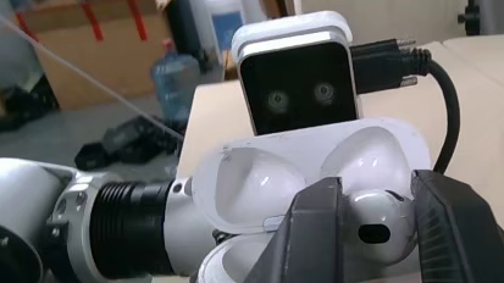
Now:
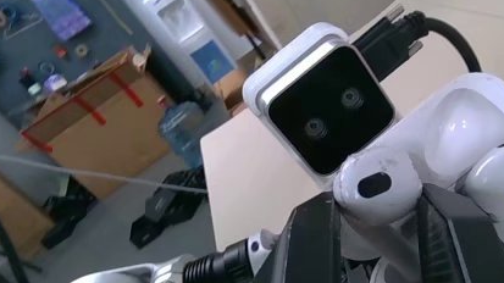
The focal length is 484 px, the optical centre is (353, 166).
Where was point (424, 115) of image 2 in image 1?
moved
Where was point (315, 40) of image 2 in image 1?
moved
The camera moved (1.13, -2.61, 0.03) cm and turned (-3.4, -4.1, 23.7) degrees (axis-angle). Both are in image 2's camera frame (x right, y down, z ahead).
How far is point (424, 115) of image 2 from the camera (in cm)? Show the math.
In image 1: it moved, so can't triangulate
Depth ≈ 12.2 cm
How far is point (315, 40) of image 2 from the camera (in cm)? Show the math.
In image 1: it moved, so can't triangulate
Depth ≈ 18.4 cm
